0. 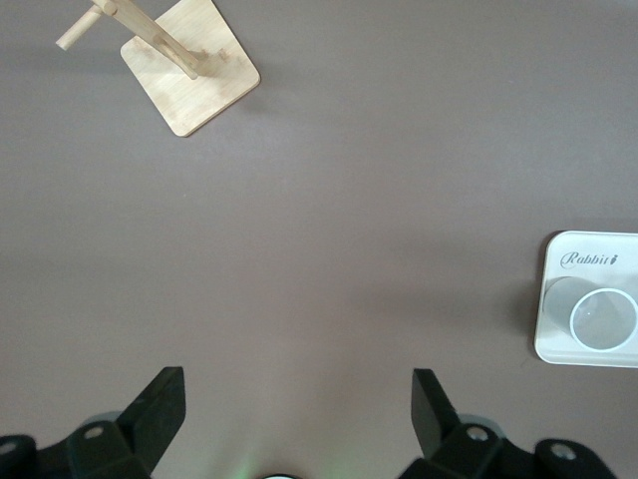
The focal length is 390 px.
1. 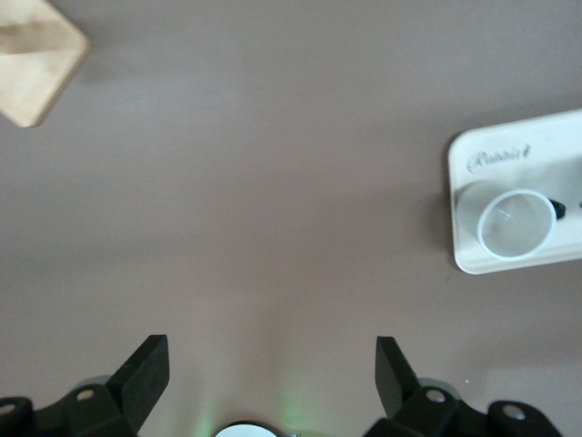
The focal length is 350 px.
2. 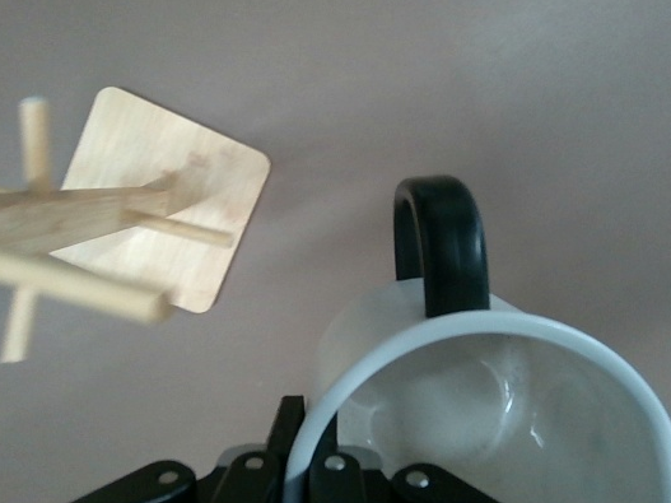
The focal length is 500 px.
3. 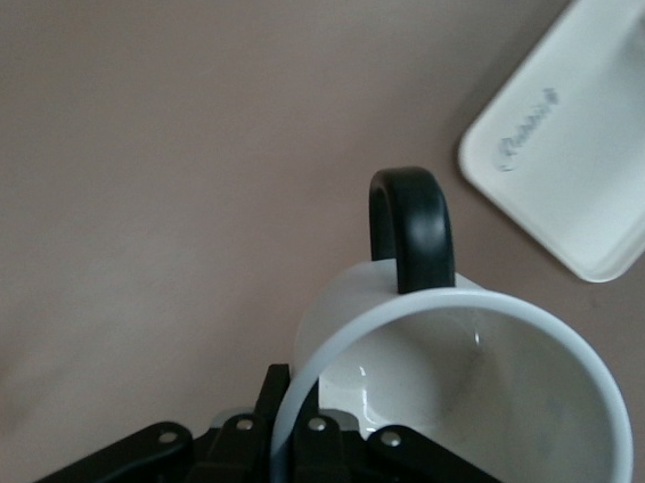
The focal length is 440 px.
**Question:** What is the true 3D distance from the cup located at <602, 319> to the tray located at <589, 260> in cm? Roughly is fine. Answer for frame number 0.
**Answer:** 9 centimeters.

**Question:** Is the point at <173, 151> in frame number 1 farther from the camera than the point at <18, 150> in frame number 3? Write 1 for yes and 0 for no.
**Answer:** 1

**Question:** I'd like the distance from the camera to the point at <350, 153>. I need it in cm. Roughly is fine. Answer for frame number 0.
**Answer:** 61 centimeters.

